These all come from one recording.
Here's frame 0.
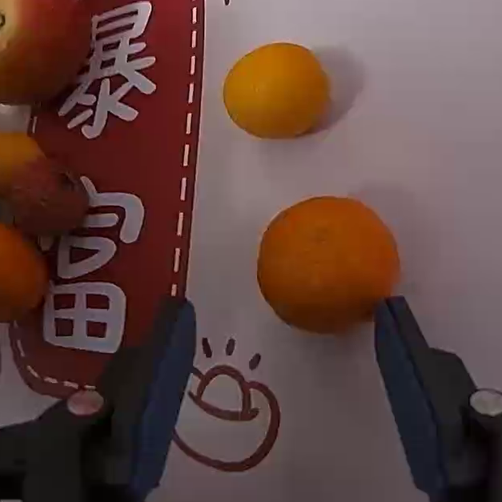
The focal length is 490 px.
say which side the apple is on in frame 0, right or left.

left

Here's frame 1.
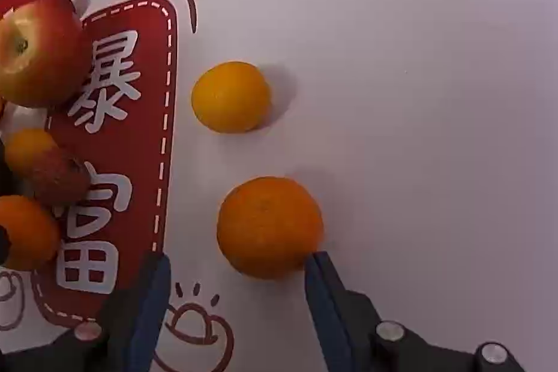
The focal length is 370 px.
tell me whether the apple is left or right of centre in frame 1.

left

